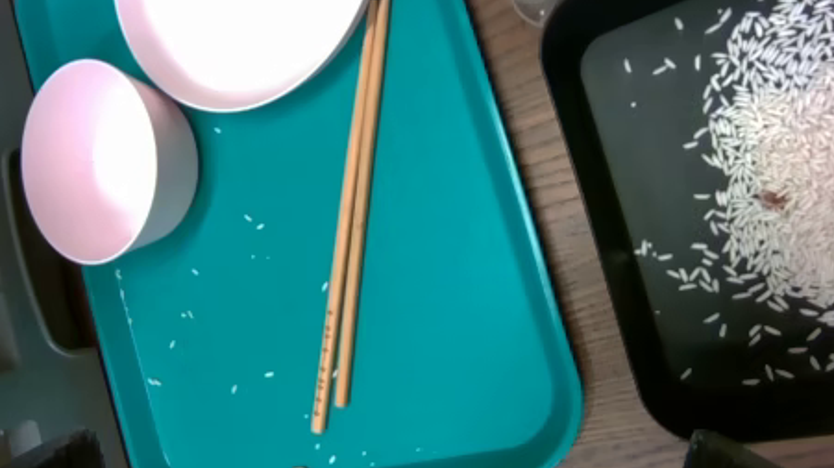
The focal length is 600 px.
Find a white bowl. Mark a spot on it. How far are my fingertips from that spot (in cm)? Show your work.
Where the fingertips would meet: at (389, 462), depth ≈ 9.5 cm
White bowl: at (110, 152), depth ≈ 39.2 cm
Ahead = object depth - fingertip depth = 39.2 - 9.5 = 29.7 cm
Right of the fingertips ≈ -18.4 cm
Down from the fingertips ≈ -9.3 cm
Total distance = sqrt(ahead^2 + right^2 + down^2) = sqrt(29.7^2 + (-18.4)^2 + (-9.3)^2) = 36.2 cm
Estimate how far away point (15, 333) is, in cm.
38.6
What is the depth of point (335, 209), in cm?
33.5
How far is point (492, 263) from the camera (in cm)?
29.9
